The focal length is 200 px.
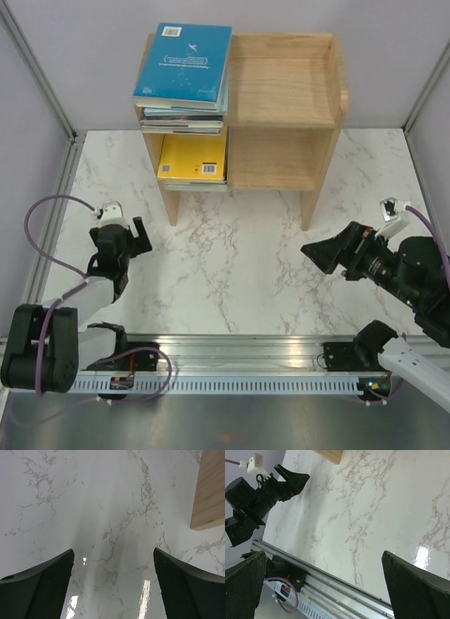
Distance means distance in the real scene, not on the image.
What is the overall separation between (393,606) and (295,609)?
535 millimetres

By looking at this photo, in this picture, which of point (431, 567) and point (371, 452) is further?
point (371, 452)

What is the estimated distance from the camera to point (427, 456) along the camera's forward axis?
1.369 ft

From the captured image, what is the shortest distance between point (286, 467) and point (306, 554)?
402 millimetres

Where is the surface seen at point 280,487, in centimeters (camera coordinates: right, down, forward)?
(-16.6, -13.6, 55.9)

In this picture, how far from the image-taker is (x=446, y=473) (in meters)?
0.387

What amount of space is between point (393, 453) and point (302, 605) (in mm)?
481

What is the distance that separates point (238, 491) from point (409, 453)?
40.8cm

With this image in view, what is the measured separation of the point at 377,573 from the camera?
450 millimetres

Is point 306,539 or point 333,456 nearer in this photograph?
point 333,456

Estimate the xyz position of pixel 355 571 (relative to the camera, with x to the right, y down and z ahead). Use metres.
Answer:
(0.043, 0.090, 0.489)

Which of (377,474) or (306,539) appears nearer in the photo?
(377,474)

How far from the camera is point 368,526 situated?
19.18 inches

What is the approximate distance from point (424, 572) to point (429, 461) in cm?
38.0

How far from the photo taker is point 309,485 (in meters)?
0.674

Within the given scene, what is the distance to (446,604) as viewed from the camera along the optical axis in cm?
7.4

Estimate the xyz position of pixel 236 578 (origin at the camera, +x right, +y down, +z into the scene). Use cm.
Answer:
(-5.1, 2.3, 9.8)

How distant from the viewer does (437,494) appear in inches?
15.43

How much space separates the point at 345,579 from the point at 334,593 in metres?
0.051

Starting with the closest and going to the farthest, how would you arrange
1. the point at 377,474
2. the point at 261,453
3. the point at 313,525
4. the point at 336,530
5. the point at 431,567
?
the point at 431,567, the point at 377,474, the point at 336,530, the point at 313,525, the point at 261,453

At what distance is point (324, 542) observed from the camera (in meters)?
0.576

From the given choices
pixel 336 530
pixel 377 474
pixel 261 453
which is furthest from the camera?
pixel 261 453

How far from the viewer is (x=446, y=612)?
0.074 meters
